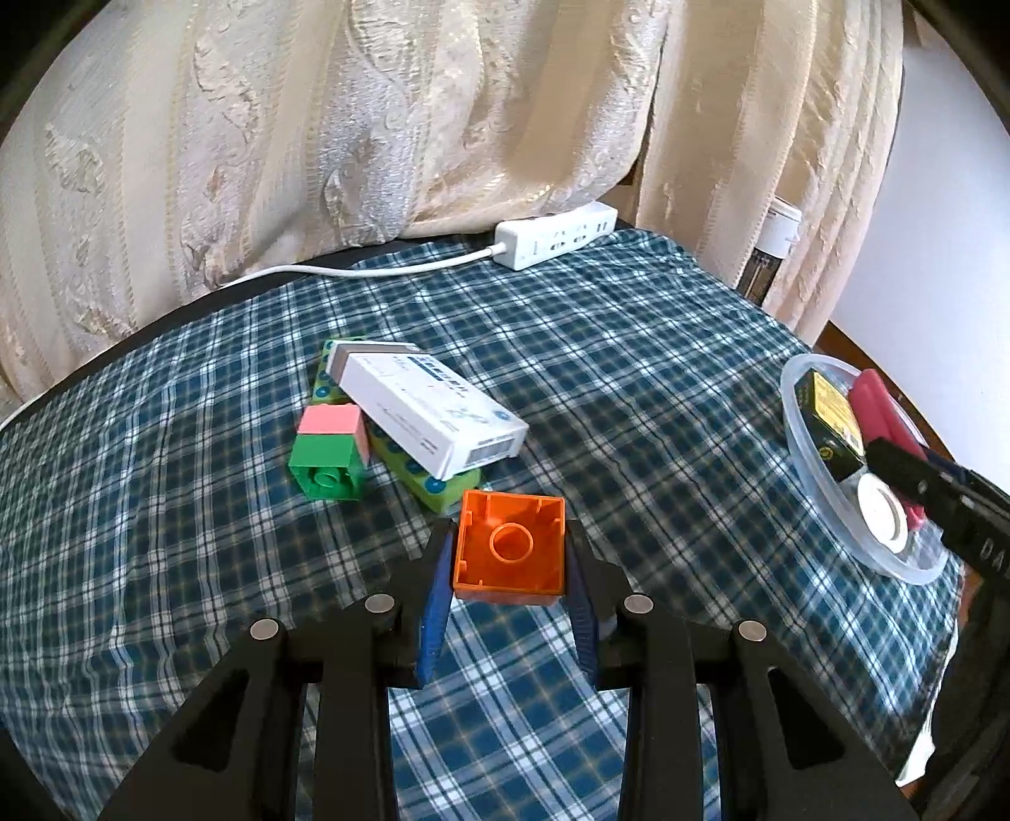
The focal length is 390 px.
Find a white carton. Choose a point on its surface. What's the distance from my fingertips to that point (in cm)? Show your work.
Where the fingertips would meet: pixel (505, 529), depth ≈ 13.1 cm
White carton: pixel (443, 420), depth ≈ 17.1 cm
Forward = object depth − fingertip depth = 17.1 − 13.1 = 4.0 cm
Right of the fingertips ≈ -2.8 cm
Down from the fingertips ≈ -3.8 cm
Straight-line distance = √(forward² + right² + down²) = √(4.0² + (-2.8)² + (-3.8)²) = 6.2 cm
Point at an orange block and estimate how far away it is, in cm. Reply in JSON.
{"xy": [510, 542], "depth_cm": 11.4}
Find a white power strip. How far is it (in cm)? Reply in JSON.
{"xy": [534, 240], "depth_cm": 34.8}
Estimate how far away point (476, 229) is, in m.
0.358
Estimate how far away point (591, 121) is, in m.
0.271
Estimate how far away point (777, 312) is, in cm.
101.4
